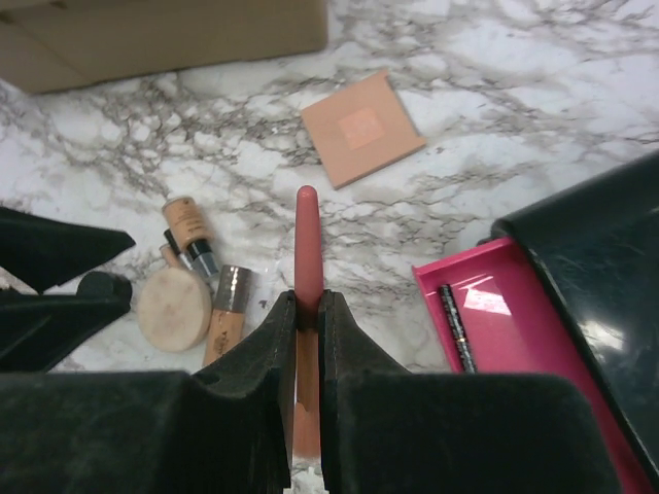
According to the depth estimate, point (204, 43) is 17.5in from the camera.
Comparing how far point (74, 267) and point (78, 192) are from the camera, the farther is point (78, 192).
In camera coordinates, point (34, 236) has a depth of 9.8in.
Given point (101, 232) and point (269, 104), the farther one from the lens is point (269, 104).
